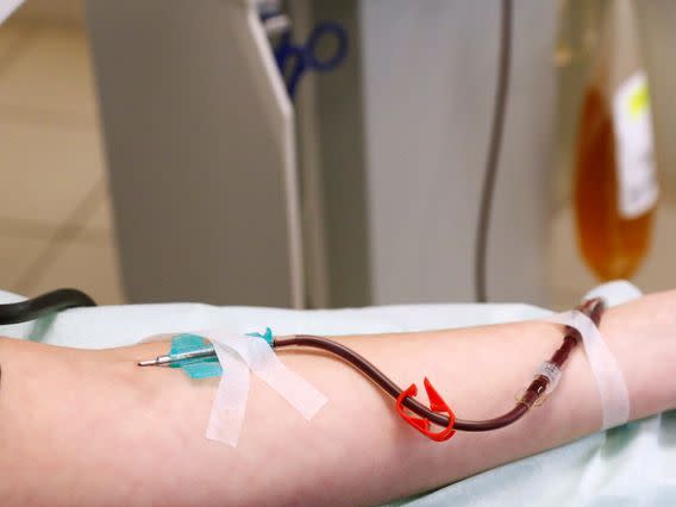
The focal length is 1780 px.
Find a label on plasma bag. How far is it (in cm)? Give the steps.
Pixel: (634, 148)
Edges: (632, 75), (636, 217)
Span in pixels = √((636 − 632)² + (217 − 75)²) = 142 px
True span ≈ 9.8 cm
Depth = focal length × true span / span in pixels = 1780 × 9.8 / 142 = 122.8 cm
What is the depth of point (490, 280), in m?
1.258
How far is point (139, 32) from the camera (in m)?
1.007
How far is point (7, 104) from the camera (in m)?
1.693
